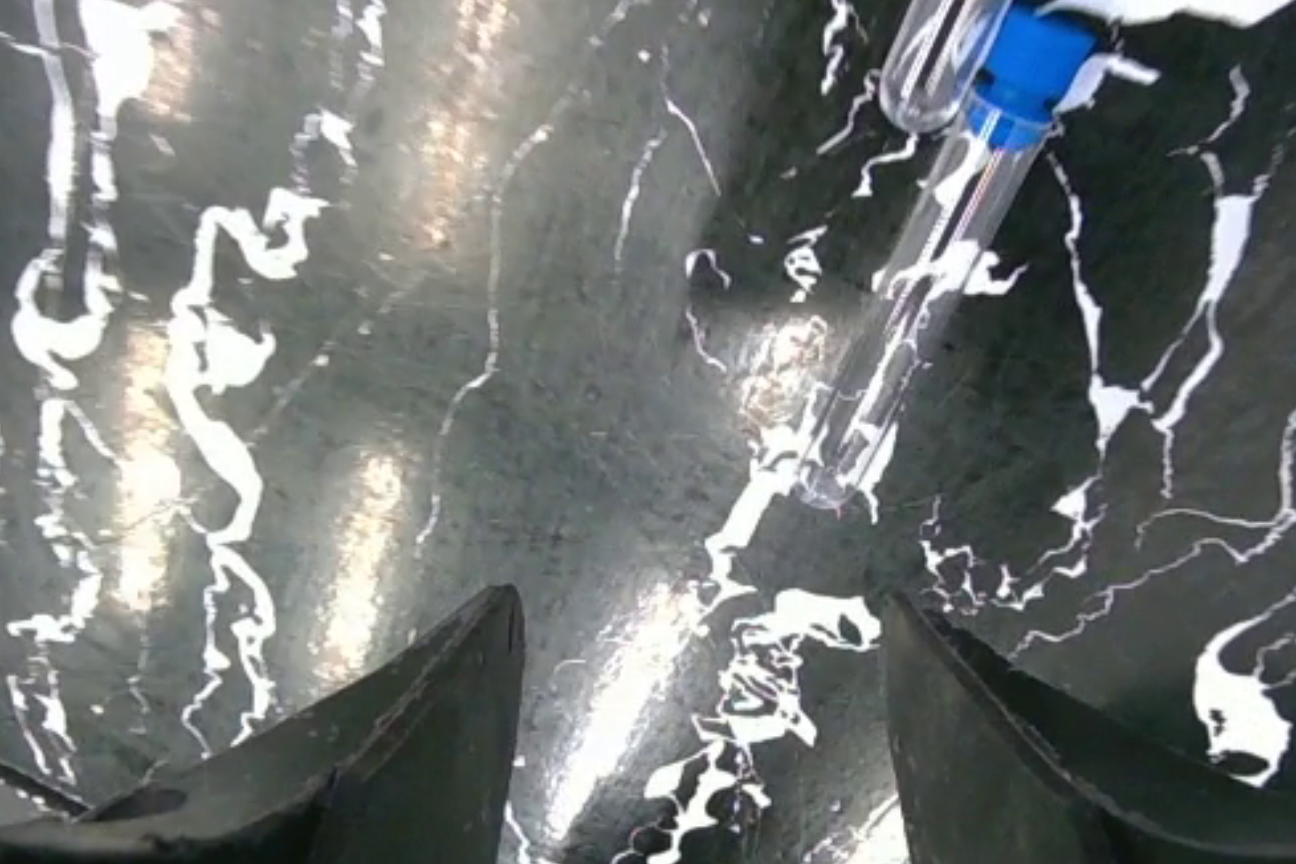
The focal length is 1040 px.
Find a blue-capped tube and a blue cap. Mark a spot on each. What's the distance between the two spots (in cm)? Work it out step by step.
Blue-capped tube: at (944, 261), depth: about 16.8 cm
Blue cap: at (1037, 51), depth: about 14.0 cm
Gap in the image plane: about 2.4 cm
Depth gap = 16.8 - 14.0 = 2.8 cm
Total distance = sqrt(gap in the image plane^2 + depth gap^2) = sqrt(2.4^2 + 2.8^2) = 3.7 cm
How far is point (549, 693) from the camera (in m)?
0.246
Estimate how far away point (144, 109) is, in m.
0.195
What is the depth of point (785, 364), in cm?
18.6
